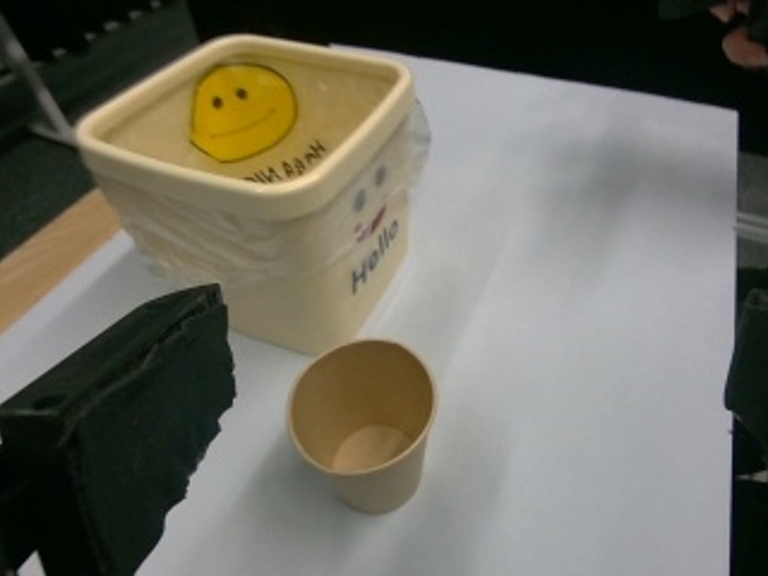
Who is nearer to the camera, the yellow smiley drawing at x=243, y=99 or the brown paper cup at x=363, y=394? The brown paper cup is nearer.
